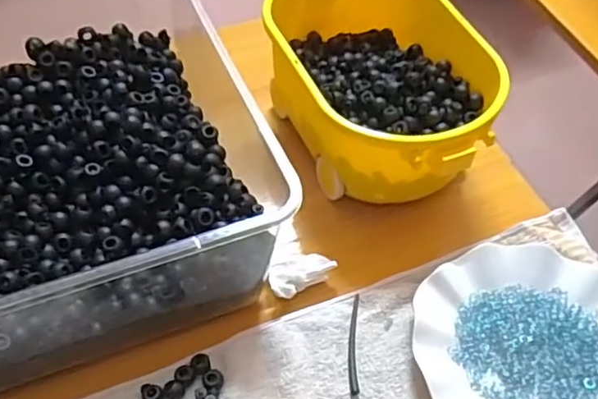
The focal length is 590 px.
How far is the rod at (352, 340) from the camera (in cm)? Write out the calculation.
Opposite edges: (355, 295), (354, 398)
Actual span ≈ 8.1 cm
Span in pixels = √((355 − 354)² + (398 − 295)²) = 103 px
Distance = focal length × actual span / span in pixels = 590 × 8.1 / 103 = 46.4 cm
